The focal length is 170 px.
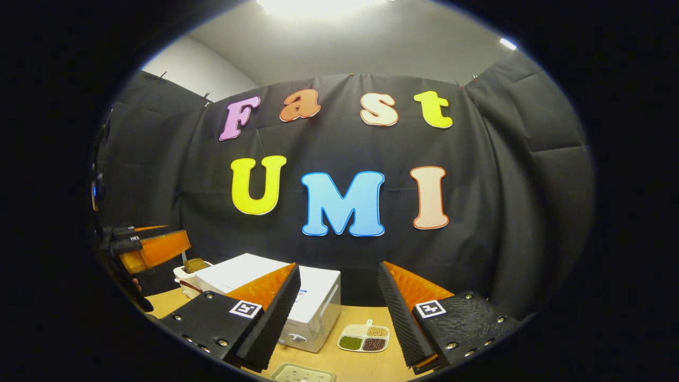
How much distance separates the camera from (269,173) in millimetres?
715

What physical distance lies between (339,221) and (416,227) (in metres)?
0.311

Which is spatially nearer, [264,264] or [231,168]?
[264,264]

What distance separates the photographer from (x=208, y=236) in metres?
0.735

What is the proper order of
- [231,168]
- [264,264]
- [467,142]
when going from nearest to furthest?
[264,264] < [467,142] < [231,168]

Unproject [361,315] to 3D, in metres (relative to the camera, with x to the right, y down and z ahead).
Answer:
(0.077, 0.506, 0.469)

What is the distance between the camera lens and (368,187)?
65.9 centimetres

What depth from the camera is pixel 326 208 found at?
67.5 cm

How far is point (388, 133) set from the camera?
670mm

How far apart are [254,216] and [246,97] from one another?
83.0cm

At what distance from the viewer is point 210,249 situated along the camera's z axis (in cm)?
72.8

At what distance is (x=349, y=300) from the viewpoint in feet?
2.068

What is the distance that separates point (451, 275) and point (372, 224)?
476 mm

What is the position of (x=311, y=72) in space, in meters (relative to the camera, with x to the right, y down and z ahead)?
(-0.385, -1.843, 1.695)

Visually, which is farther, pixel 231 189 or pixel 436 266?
pixel 231 189

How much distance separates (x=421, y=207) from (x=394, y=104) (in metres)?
0.550

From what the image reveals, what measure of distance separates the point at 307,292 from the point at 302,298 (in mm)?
35

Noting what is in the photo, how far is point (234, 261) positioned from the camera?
46.1cm

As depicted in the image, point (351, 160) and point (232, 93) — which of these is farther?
point (232, 93)

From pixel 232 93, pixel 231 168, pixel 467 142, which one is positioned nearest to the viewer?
pixel 467 142

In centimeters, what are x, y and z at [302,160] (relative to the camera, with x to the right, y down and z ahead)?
(-16.5, -16.4, 70.5)

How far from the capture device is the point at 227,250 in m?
0.717

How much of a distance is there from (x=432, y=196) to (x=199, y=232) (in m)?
1.250
